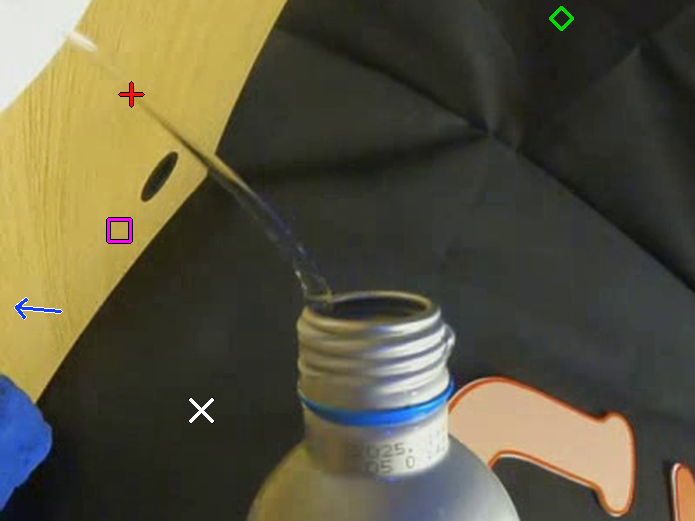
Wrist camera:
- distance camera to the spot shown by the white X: 47 centimetres
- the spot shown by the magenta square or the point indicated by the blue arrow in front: The point indicated by the blue arrow
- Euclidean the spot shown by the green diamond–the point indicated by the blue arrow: 71 centimetres
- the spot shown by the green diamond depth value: 64 centimetres
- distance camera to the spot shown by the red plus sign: 36 centimetres
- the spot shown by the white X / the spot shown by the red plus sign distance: 30 centimetres
